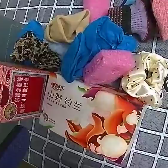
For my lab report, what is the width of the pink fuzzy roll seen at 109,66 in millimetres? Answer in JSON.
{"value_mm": 66}
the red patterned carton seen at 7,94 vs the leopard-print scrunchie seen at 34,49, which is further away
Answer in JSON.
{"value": "leopard-print scrunchie"}
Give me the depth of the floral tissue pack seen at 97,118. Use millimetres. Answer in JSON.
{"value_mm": 242}
